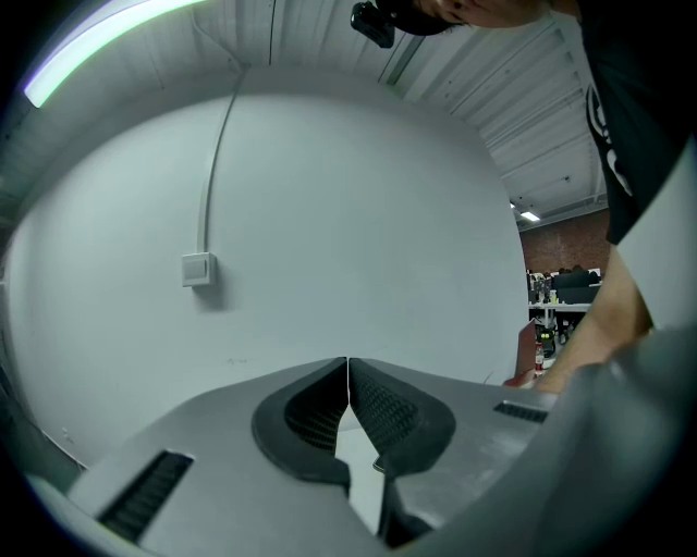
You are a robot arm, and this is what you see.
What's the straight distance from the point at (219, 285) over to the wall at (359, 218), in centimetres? Approx. 49.8 centimetres.
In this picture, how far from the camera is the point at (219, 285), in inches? Approx. 16.1 inches.
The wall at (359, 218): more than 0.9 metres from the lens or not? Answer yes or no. No.
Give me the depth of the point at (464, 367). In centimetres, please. Approx. 65.5 centimetres.
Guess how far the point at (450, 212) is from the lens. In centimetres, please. Approx. 71.5 centimetres.
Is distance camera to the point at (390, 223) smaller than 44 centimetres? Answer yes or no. No.
